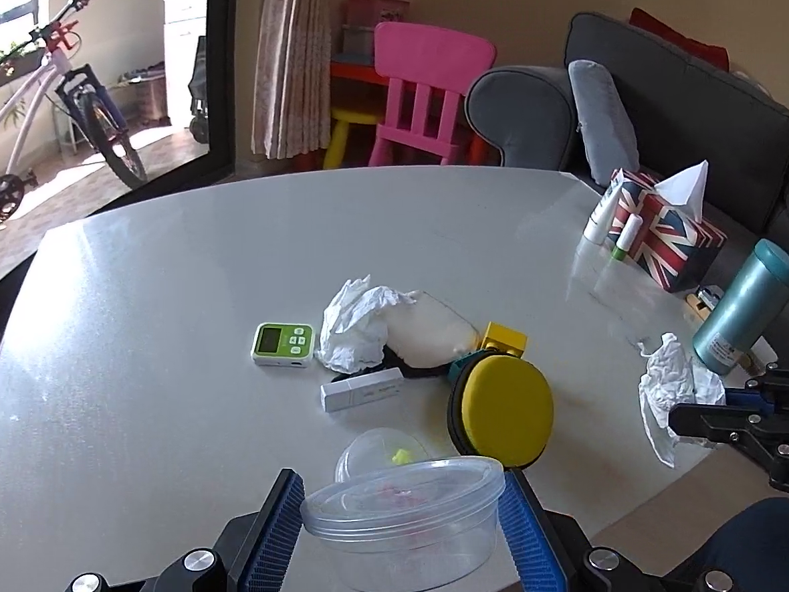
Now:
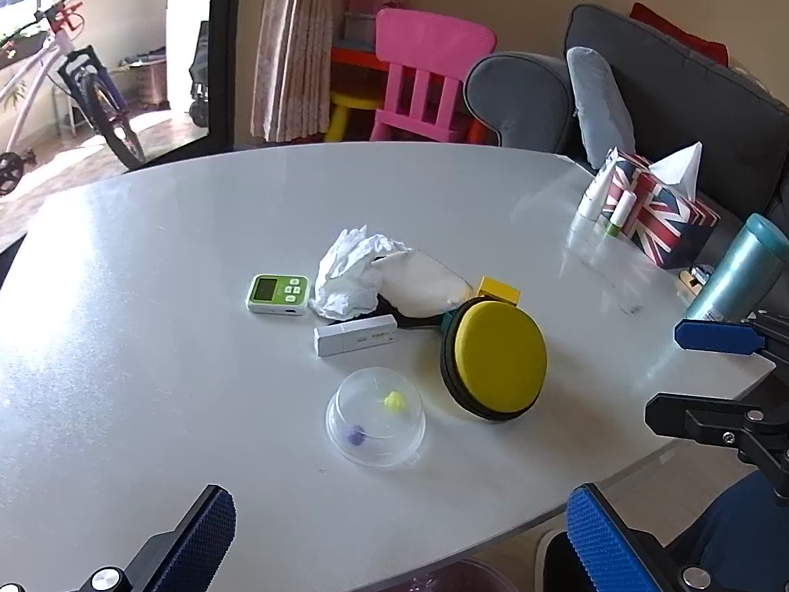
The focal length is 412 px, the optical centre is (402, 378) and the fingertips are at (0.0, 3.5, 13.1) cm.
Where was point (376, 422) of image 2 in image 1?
[385, 479]
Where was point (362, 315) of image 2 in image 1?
[368, 369]
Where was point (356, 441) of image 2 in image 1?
[365, 499]
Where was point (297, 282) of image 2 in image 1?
[302, 332]
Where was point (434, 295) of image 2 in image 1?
[440, 344]
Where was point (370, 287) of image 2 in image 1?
[375, 340]
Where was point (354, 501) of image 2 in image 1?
[366, 558]
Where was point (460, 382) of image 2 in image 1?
[467, 441]
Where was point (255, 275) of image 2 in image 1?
[259, 325]
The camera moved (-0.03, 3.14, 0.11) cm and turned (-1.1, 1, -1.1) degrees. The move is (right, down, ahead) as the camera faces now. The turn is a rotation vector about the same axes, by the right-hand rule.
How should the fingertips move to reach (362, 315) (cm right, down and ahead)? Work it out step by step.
Same point in image 1: (368, 369)
Lens distortion: small
With the camera's turn undone = (368, 369) rotated by (1.1, -1, 1.1) degrees = (361, 360)
Shift in y = 360 - 315 = 45 px
Pixels from centre = 360 - 378 = -18 px
Depth = (focal length * move down - pixels from centre * move ahead) / shift = (412 * 3.14 - (-18) * 0.11) / 45 = (1293.68 - (-1.98)) / 45 = 1295.66 / 45 = 28.8 cm
Right of the camera = (x - centre x) * depth / focal length = (362 - 402) * 28.8 / 412 = -2.8 cm
Down from the camera = (y - centre y) * depth / focal length = (315 - 378) * 28.8 / 412 = -4.4 cm
From the fingertips = (right, down, depth) - fingertips = (-2.8, -4.4, 28.8) - (0.0, 3.5, 13.1) = (-2.8, -7.9, 15.7) cm
Would the fingertips close on that exact spot? no
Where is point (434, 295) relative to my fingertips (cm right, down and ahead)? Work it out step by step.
Same point in image 1: (440, 344)
Lens distortion: small
With the camera's turn undone = (440, 344) rotated by (1.1, -1, 1.1) degrees = (434, 337)
Shift in y = 337 - 295 = 42 px
Pixels from centre = 337 - 378 = -41 px
Depth = (focal length * move down - pixels from centre * move ahead) / shift = (412 * 3.14 - (-41) * 0.11) / 42 = (1293.68 - (-4.51)) / 42 = 1298.19 / 42 = 30.9 cm
Right of the camera = (x - centre x) * depth / focal length = (434 - 402) * 30.9 / 412 = 2.4 cm
Down from the camera = (y - centre y) * depth / focal length = (295 - 378) * 30.9 / 412 = -6.2 cm
From the fingertips = (right, down, depth) - fingertips = (2.4, -6.2, 30.9) - (0.0, 3.5, 13.1) = (2.4, -9.7, 17.8) cm
Would the fingertips close on that exact spot? no
